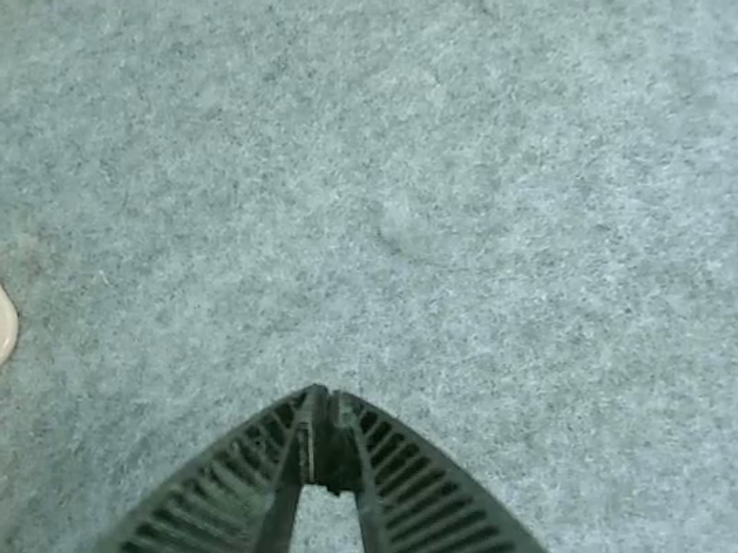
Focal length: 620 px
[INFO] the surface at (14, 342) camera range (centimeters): 23.8
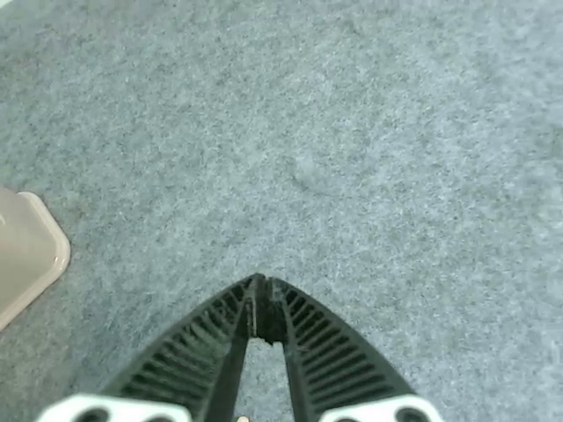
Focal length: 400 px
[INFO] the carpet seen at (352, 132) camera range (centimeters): 22.8
